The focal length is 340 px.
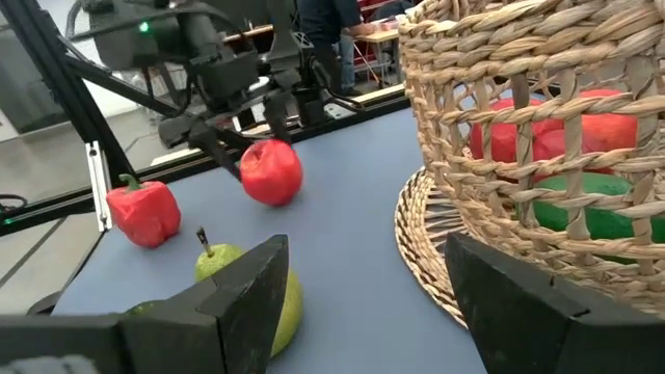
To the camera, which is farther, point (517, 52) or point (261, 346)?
point (517, 52)

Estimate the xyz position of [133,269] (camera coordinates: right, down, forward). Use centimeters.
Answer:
(-22.6, 9.1, 37.5)

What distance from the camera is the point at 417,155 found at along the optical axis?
0.465 meters

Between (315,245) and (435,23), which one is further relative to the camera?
(315,245)

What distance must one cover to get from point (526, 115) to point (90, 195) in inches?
25.84

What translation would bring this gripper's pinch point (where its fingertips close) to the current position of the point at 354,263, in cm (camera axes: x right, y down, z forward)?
(0.8, 4.9, 19.7)

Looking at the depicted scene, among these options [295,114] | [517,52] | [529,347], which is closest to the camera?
[529,347]

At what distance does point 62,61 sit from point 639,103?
631 mm

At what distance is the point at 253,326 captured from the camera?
7.3 centimetres

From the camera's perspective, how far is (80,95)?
0.499 m

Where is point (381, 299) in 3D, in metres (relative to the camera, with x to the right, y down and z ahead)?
(0.037, 0.088, 0.265)

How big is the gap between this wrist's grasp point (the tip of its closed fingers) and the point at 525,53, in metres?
0.114

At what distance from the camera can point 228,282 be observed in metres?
0.070

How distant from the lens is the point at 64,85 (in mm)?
487

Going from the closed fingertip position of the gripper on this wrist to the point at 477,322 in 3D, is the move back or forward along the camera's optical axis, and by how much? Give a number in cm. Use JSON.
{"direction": "back", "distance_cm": 2.3}

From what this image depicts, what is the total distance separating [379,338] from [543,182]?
0.146 meters

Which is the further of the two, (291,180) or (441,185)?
(291,180)

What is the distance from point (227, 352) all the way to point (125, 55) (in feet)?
1.205

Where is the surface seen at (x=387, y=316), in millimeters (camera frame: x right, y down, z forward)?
(39, 95, 250)

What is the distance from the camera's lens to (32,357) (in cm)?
3.5

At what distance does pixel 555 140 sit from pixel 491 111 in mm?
42

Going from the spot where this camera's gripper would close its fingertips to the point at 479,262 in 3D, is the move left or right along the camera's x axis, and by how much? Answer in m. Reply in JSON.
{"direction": "right", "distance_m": 0.026}

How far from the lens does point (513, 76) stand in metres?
0.153

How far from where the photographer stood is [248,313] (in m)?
0.071

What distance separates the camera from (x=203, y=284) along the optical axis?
7.0cm

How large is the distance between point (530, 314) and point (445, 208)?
28.6 cm

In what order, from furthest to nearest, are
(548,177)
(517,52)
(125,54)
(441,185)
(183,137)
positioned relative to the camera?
(183,137) > (125,54) > (441,185) > (548,177) > (517,52)
